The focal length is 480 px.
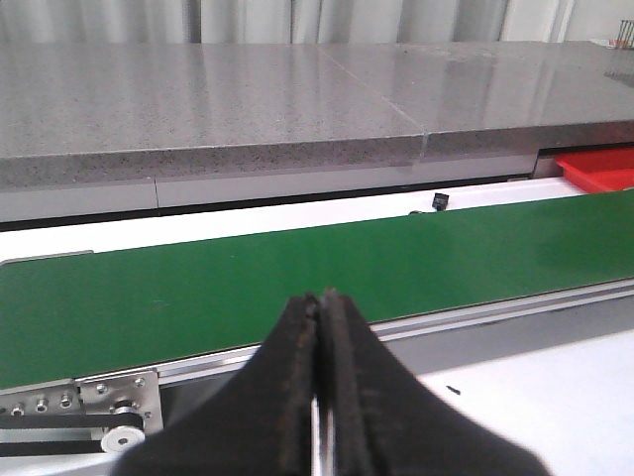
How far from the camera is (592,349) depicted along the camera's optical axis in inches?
18.63

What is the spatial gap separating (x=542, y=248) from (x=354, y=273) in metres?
0.201

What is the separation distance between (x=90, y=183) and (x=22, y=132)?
114mm

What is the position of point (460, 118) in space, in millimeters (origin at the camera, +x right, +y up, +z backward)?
(222, 152, -762)

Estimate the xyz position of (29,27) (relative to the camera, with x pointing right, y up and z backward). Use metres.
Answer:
(-0.610, 0.398, -1.034)

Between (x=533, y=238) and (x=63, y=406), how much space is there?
446mm

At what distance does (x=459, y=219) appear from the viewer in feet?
1.753

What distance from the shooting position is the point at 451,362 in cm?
45.0

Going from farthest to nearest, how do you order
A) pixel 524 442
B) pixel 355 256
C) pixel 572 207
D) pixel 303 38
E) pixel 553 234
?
pixel 303 38 → pixel 572 207 → pixel 553 234 → pixel 355 256 → pixel 524 442

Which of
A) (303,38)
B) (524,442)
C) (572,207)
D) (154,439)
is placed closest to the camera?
(154,439)

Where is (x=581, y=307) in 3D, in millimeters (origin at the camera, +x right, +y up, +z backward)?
(251, -87, -467)

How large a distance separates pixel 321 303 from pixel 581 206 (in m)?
0.553

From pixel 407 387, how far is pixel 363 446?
15mm

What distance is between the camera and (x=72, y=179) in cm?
58.5

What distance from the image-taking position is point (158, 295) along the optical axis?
1.330 feet

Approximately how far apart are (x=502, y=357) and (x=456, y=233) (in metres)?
0.128

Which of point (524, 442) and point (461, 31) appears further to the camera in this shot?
point (461, 31)

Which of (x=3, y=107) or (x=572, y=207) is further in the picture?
(x=3, y=107)

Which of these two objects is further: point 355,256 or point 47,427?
point 355,256

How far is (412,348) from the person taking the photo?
1.514 feet

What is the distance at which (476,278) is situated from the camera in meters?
0.444

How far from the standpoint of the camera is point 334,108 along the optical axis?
769 mm

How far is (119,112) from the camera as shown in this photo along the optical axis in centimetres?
69.6
